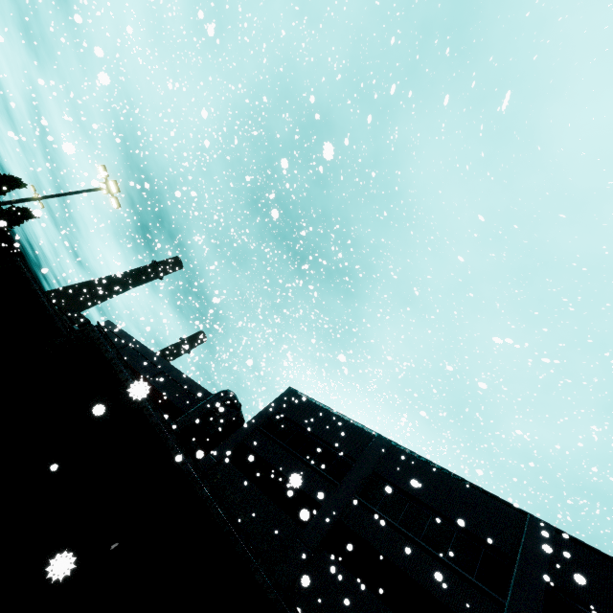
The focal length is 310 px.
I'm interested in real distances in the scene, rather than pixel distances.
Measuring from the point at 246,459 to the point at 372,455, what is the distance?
782 cm

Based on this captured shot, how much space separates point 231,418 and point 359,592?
13.1 m

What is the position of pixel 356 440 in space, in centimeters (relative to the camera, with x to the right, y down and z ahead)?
(321, 853, 1956)

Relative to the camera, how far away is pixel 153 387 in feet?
91.0

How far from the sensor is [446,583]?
12727 mm

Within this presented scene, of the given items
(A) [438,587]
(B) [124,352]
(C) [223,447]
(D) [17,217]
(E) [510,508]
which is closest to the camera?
(A) [438,587]

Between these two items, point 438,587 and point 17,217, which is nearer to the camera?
point 438,587

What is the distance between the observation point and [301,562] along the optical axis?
13891 mm

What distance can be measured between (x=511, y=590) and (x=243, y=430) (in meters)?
15.7

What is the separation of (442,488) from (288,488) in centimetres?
830

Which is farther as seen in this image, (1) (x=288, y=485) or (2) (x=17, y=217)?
(2) (x=17, y=217)

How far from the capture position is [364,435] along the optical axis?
19.8m

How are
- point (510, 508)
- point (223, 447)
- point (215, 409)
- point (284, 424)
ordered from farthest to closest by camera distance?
point (215, 409) → point (284, 424) → point (223, 447) → point (510, 508)

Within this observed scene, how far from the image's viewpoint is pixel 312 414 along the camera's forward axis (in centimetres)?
2200

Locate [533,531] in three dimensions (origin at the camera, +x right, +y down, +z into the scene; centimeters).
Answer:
(1023, 1010, 1378)

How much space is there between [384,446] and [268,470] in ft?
23.5

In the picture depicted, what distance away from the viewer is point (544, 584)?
479 inches

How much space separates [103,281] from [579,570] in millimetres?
23903

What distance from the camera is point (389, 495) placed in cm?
1634

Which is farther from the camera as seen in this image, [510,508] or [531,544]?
[510,508]

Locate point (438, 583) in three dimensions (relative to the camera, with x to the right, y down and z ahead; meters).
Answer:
(5.49, 11.55, 12.77)

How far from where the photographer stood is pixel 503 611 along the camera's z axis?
11.8 meters

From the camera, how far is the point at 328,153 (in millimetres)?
2002
